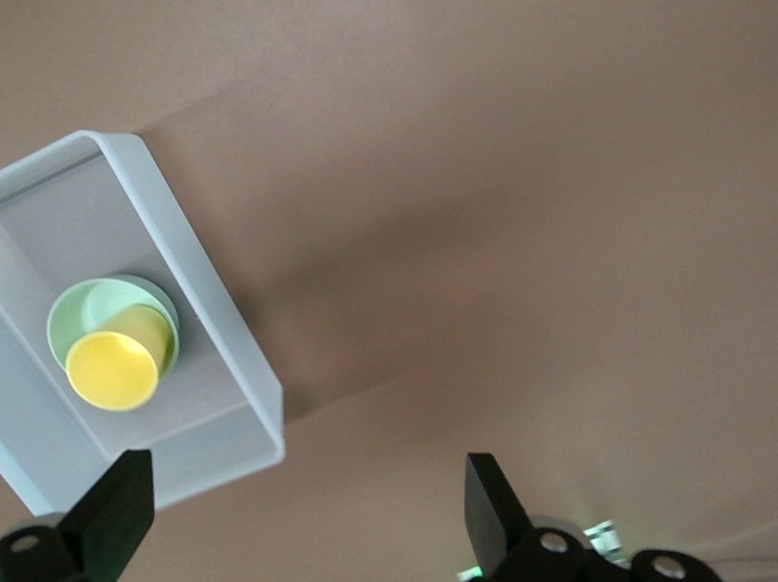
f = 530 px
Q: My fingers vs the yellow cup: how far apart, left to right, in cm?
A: 17.8 centimeters to the left
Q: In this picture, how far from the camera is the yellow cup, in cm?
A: 42.9 centimeters
